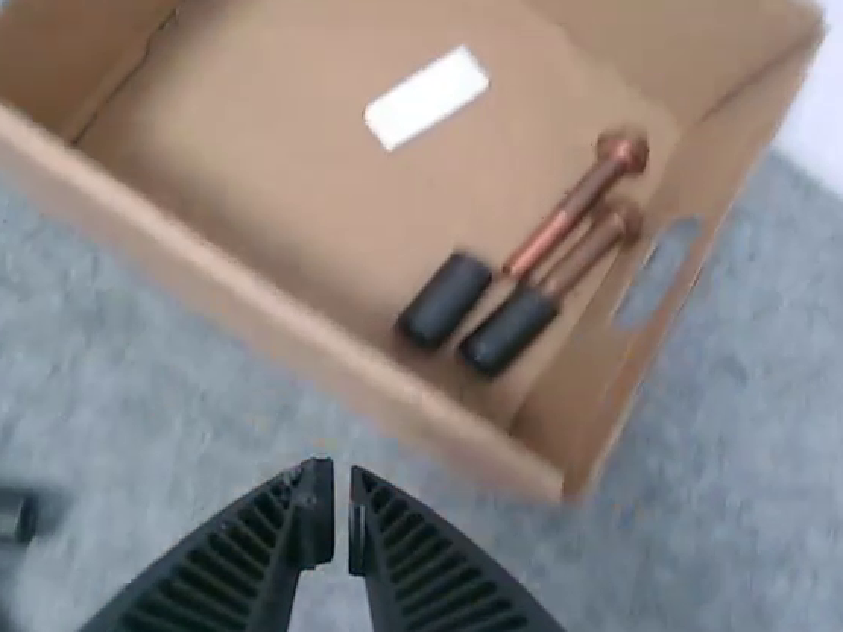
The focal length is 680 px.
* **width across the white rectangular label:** 21 millimeters.
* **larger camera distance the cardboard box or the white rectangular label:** The white rectangular label.
